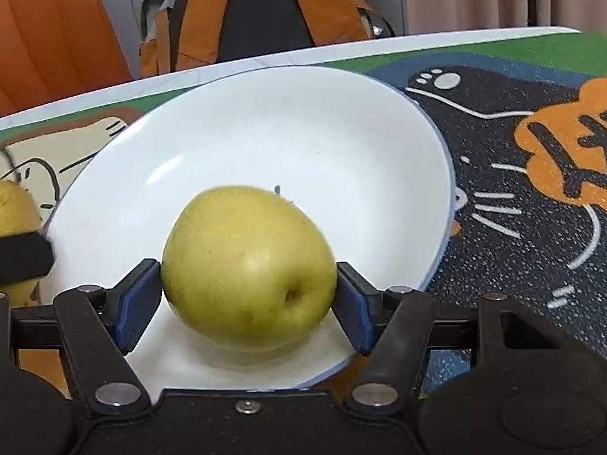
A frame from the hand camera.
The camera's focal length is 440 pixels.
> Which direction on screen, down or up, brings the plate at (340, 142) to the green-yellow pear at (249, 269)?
down
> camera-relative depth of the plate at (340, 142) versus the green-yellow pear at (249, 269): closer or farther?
farther
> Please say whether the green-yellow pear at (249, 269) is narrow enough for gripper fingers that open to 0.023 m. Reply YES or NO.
NO
